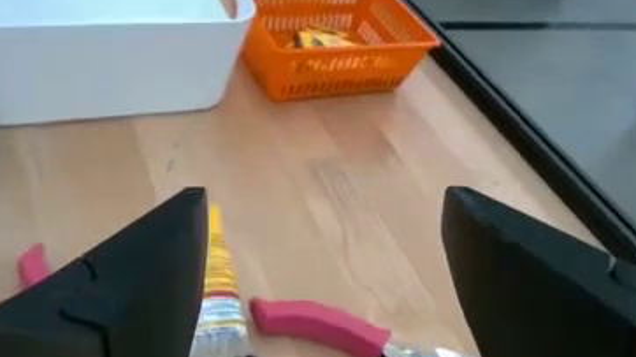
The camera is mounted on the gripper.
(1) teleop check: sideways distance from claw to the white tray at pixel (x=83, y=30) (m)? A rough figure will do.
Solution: left by 0.12 metres
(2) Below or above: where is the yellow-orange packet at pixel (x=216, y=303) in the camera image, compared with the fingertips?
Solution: below
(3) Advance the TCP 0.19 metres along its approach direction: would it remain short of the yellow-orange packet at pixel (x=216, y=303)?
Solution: no
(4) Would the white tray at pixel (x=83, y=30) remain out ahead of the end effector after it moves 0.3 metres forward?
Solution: no
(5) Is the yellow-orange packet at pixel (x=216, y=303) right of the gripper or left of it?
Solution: left
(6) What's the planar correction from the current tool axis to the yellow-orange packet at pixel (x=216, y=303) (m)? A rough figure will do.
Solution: left by 0.04 metres, down by 0.13 metres
